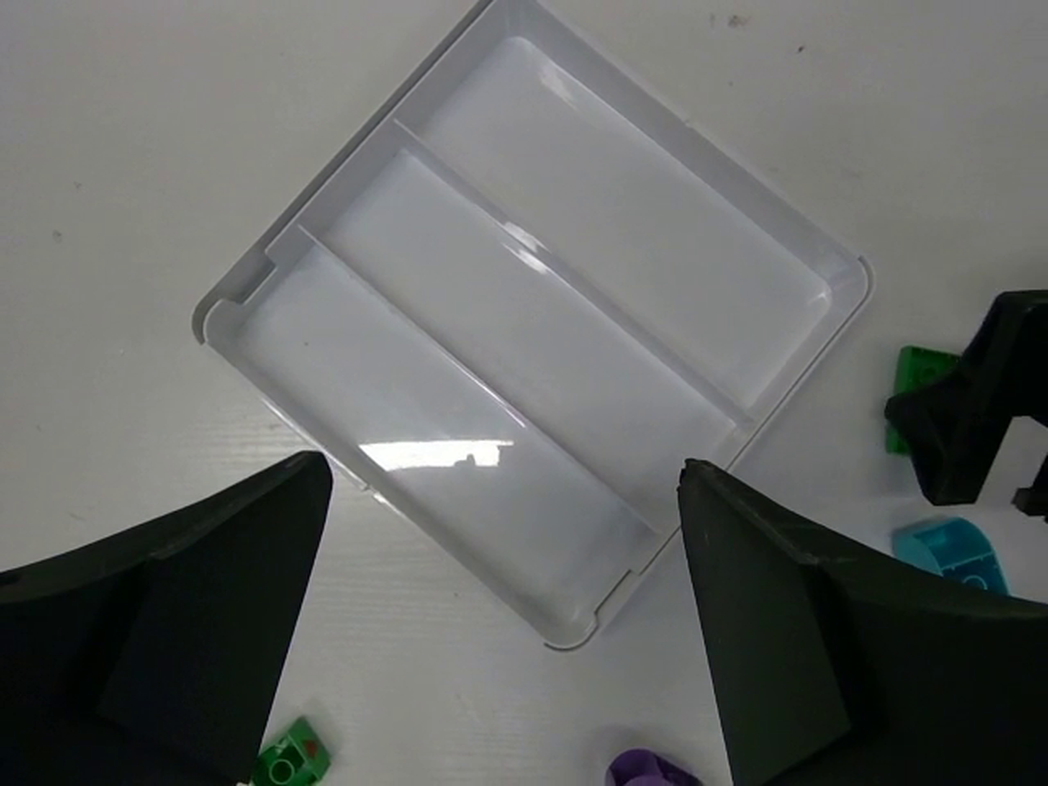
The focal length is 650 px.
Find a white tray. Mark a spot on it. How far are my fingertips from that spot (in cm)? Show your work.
Where the fingertips would meet: pixel (497, 471), depth: about 14.9 cm
White tray: pixel (557, 328), depth: about 37.7 cm
Forward = object depth - fingertip depth = 37.7 - 14.9 = 22.8 cm
Right of the fingertips: about 2.6 cm
Down from the fingertips: about -5.8 cm
Straight-line distance = sqrt(forward^2 + right^2 + down^2) = sqrt(22.8^2 + 2.6^2 + (-5.8)^2) = 23.7 cm
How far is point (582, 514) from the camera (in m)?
0.368
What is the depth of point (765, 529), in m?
0.098
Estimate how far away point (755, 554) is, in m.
0.100
